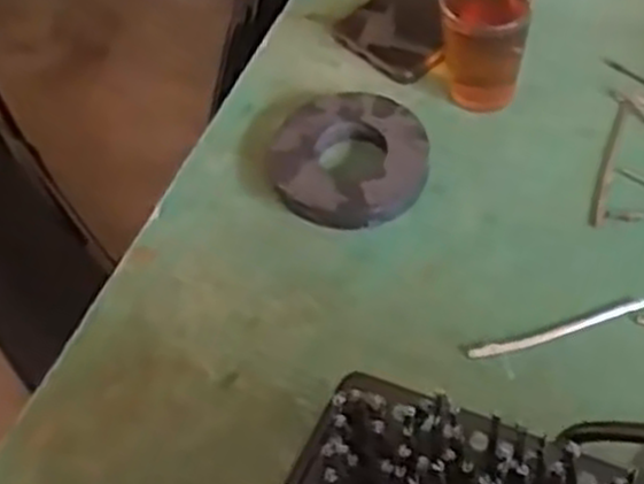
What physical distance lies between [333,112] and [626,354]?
23.6cm

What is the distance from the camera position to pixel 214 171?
0.570 meters

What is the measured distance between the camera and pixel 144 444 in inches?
18.69

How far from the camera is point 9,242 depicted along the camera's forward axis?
1376 mm

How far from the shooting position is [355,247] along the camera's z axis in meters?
0.532

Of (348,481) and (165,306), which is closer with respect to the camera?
(348,481)

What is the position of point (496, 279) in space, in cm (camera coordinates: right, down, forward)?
(10.1, 2.2, 50.8)

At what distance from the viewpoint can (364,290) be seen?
1.695ft

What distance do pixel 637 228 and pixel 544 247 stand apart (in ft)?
0.197

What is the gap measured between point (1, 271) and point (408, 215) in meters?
0.963

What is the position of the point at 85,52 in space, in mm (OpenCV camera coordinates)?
(-377, -309, 1511)

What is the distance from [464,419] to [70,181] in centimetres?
129.2

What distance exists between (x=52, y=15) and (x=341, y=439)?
1.253 m

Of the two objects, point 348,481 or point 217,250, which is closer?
point 348,481

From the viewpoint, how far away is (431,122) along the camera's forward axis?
58.2 centimetres

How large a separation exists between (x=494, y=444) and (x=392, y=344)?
0.544 feet

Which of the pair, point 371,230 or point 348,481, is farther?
point 371,230

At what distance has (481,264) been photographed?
0.515m

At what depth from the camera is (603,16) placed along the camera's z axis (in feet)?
2.025

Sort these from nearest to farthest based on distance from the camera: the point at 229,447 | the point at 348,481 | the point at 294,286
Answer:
1. the point at 348,481
2. the point at 229,447
3. the point at 294,286

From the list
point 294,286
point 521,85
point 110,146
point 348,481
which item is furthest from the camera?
point 110,146

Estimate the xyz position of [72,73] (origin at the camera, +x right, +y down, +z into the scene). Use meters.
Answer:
(-0.393, -0.273, 1.500)

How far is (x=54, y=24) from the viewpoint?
1.449m
